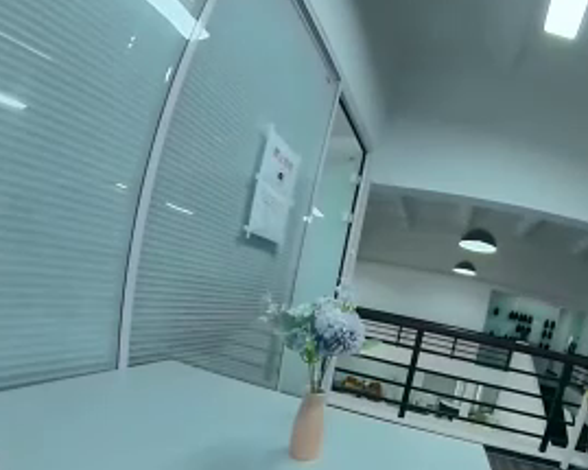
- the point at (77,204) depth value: 3 feet
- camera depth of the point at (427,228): 14 feet
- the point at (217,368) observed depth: 4 feet
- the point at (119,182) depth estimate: 3 feet
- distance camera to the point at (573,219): 8 feet
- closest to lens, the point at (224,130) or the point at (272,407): the point at (272,407)
